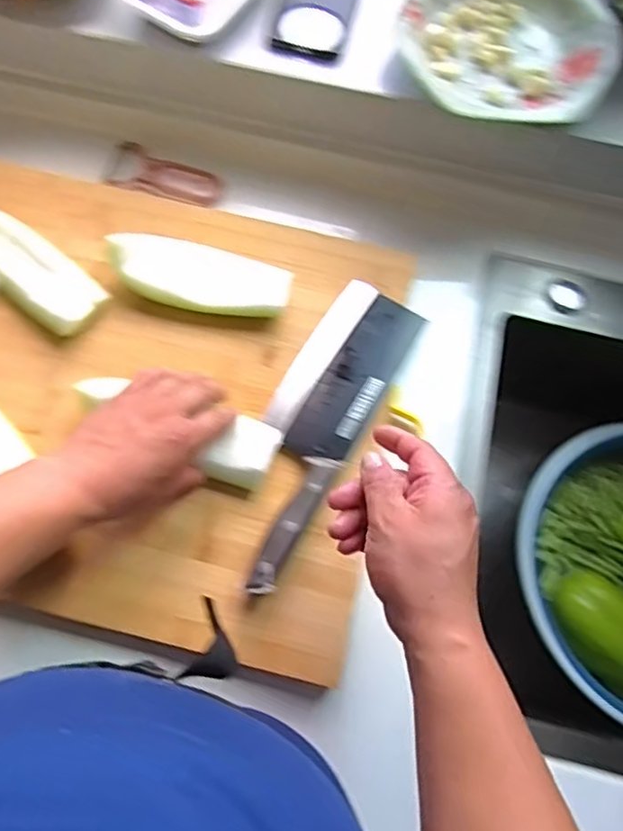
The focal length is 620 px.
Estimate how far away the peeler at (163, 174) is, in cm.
66.3
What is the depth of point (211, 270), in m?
0.56
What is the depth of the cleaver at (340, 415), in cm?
54.4
